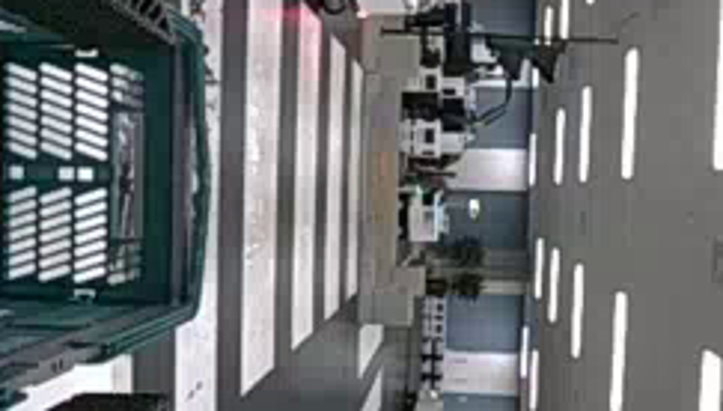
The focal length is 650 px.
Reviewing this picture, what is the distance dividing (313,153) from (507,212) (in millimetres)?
10458

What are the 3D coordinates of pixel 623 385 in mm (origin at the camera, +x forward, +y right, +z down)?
(5984, 2517, 1734)

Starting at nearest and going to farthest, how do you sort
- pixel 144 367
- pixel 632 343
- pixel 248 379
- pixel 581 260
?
pixel 144 367
pixel 248 379
pixel 632 343
pixel 581 260

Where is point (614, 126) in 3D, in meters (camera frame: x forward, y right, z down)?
(6.852, 2.753, -0.857)

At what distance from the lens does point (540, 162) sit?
42.864ft

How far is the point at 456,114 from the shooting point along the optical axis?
9.750 meters

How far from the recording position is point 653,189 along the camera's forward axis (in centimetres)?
535.5

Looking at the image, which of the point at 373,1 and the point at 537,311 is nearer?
the point at 373,1

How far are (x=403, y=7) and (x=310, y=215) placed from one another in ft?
5.101

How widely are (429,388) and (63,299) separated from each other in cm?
1394.3

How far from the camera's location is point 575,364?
8.328 m

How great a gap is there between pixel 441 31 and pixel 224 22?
6.522 metres

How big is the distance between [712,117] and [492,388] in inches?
433.73

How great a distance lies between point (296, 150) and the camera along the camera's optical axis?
4139 millimetres

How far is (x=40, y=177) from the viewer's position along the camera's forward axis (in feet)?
1.572

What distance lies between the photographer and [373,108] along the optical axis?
6980 millimetres

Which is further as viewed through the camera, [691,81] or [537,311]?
[537,311]

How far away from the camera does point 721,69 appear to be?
3.903m

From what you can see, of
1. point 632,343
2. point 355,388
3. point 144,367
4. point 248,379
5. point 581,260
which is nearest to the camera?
point 144,367

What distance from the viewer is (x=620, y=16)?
6.806 m

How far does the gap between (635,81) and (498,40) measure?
1384mm

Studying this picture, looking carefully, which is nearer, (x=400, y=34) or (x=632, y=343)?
(x=632, y=343)

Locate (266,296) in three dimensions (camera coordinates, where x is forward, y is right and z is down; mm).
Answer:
(3628, -521, 507)
